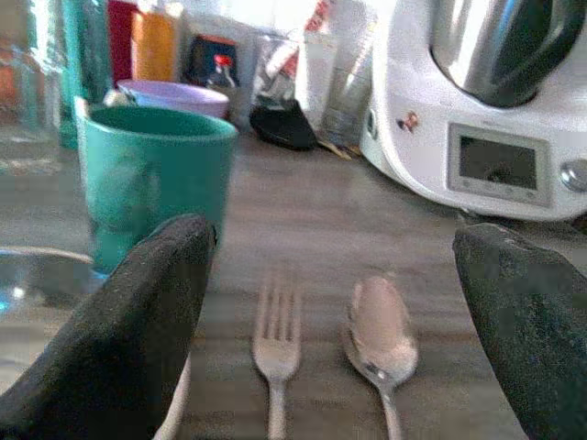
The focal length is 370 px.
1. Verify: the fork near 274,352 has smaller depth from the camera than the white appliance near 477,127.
yes
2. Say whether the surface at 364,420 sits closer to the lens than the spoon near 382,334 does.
yes
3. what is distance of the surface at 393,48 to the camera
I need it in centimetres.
46.3 centimetres.
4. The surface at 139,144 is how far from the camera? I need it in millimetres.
Somewhere near 162 millimetres.
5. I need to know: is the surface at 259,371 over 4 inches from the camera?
yes
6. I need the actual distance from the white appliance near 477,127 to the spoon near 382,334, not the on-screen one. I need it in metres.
My estimate is 0.338 metres.
